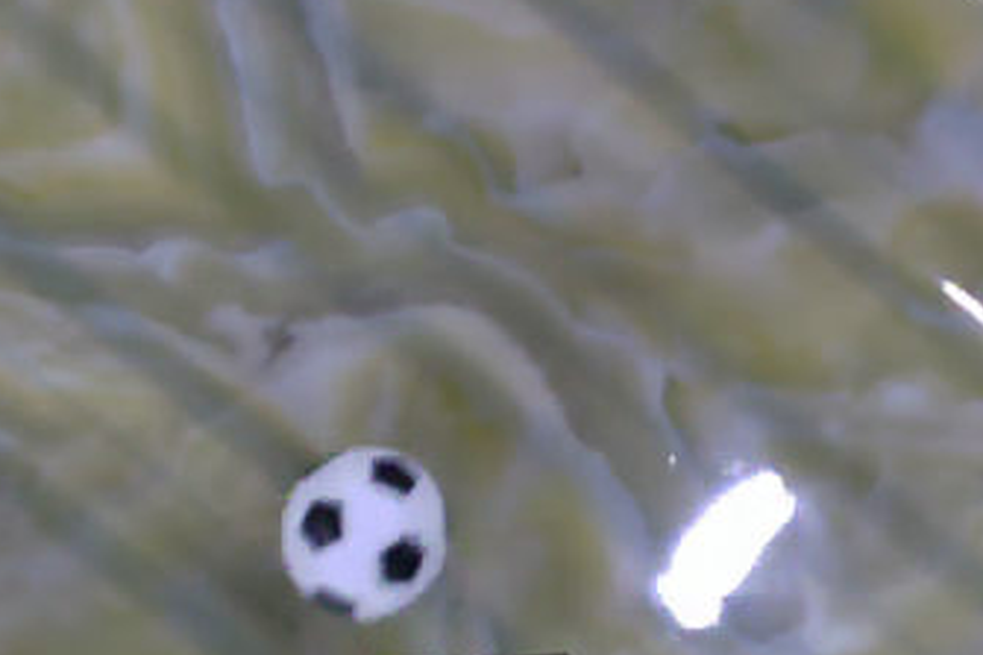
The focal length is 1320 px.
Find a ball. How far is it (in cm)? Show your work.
Location: (362, 524)
Opposite edges: (363, 447), (363, 621)
Size in the image = 621 - 447 = 174 px
Physical size ≈ 3.8 cm
Distance = focal length * physical size / size in the image = 1320 * 3.8 / 174 = 28.8 cm
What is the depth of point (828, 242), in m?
0.304
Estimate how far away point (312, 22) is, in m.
0.296
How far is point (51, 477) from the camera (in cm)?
29.7
